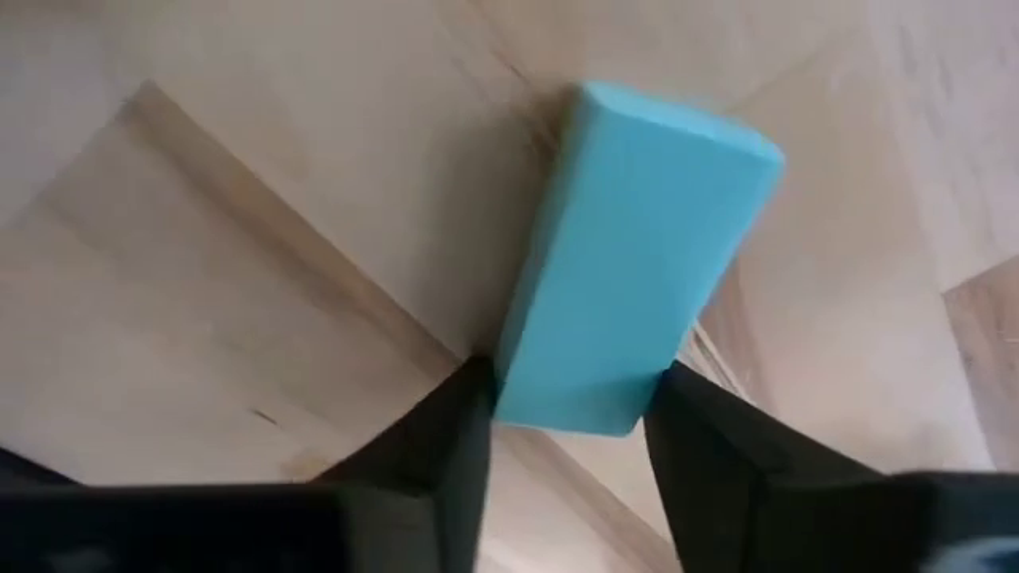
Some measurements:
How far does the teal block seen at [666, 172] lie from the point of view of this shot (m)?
~0.071 m
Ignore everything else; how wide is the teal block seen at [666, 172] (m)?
~0.029 m
